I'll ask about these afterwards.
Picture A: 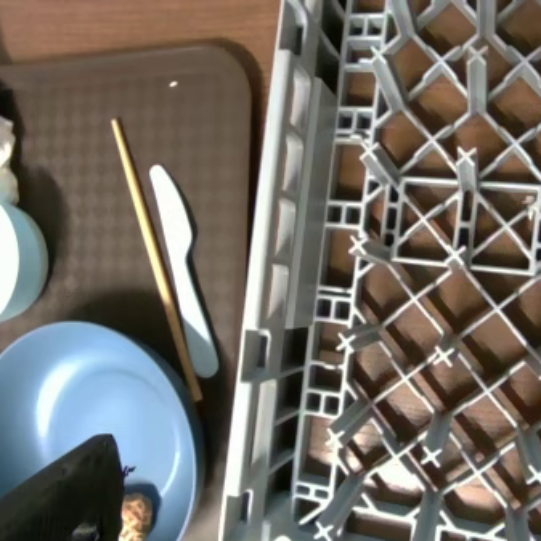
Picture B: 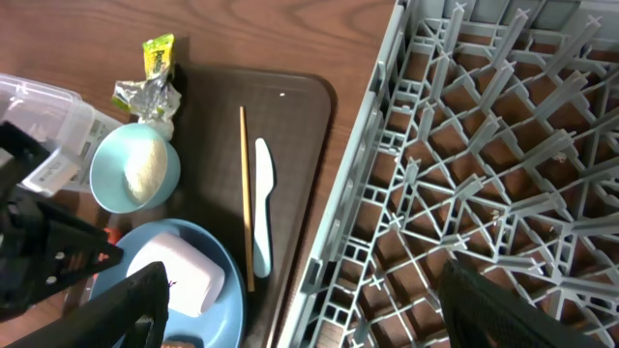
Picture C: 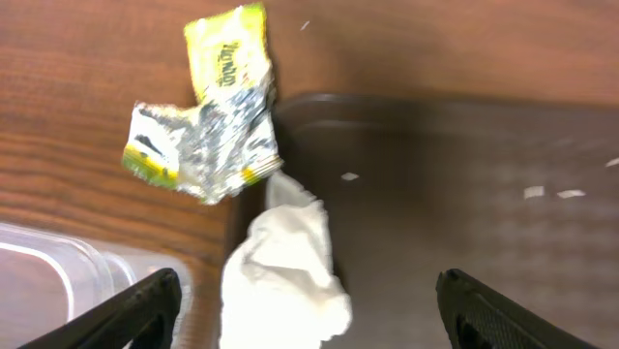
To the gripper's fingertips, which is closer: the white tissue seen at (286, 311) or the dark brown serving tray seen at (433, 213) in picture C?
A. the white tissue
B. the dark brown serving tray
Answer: A. the white tissue
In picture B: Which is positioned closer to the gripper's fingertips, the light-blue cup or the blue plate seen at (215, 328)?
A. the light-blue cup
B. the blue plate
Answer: B. the blue plate
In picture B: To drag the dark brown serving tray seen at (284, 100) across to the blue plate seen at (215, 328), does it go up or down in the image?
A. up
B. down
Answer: B. down
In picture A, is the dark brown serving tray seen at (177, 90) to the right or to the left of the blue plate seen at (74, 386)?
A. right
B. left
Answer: A. right
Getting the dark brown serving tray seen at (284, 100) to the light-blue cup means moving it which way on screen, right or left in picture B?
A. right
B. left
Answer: B. left
